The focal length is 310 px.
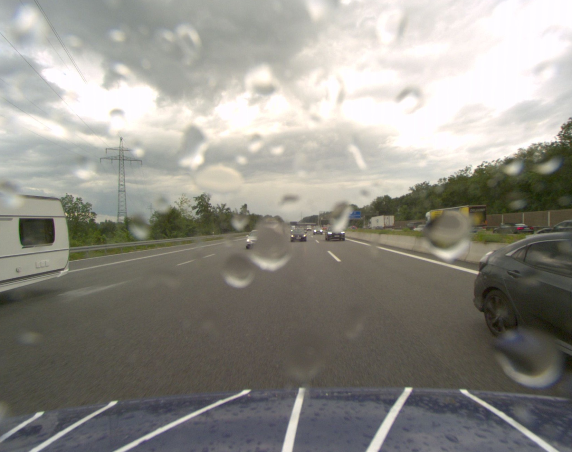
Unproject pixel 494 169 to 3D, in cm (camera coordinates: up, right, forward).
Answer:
(1044, 3861, 5607)

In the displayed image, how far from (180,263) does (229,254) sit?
529 cm

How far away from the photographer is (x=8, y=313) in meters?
7.19

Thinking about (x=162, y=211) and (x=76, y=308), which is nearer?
(x=76, y=308)

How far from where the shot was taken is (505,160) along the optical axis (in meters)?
59.2

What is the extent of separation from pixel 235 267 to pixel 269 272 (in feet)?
7.81

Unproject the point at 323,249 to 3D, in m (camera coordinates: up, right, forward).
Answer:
(-1.68, 2.74, 22.12)

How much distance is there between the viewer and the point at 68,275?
9086 millimetres

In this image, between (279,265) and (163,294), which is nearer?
(163,294)

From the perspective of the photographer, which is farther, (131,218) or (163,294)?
(131,218)

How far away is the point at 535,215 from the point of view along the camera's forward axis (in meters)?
43.9

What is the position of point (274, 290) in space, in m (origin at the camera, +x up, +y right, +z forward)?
(-1.72, -0.27, 8.32)

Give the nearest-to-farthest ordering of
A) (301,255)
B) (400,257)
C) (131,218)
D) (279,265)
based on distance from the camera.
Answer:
(279,265), (400,257), (301,255), (131,218)

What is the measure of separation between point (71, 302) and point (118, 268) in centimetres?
717

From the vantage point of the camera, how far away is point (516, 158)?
58.5m

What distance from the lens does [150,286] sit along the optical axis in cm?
992

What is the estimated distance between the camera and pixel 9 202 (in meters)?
7.42

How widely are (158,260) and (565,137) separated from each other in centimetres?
5438

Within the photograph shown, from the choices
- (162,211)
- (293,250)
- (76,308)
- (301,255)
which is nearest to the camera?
(76,308)

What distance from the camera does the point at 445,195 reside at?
71.0 metres

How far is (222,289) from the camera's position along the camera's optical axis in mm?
8861

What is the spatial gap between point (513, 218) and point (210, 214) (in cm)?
6307

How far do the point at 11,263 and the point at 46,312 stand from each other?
56.7 inches
